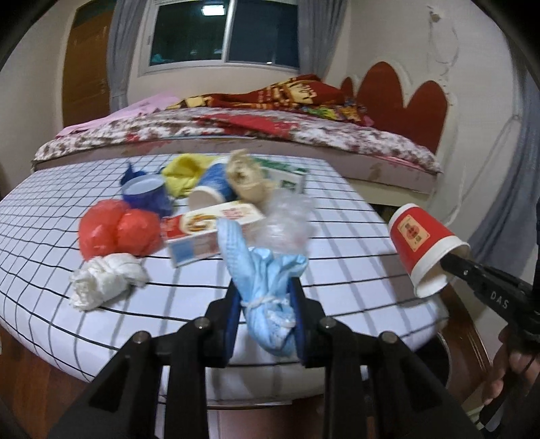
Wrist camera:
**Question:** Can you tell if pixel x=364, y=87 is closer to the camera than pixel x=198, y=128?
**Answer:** No.

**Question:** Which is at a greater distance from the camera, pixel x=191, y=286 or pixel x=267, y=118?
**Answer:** pixel x=267, y=118

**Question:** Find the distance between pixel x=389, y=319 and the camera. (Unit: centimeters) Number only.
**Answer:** 16.5

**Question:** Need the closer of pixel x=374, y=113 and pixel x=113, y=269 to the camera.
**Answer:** pixel x=113, y=269

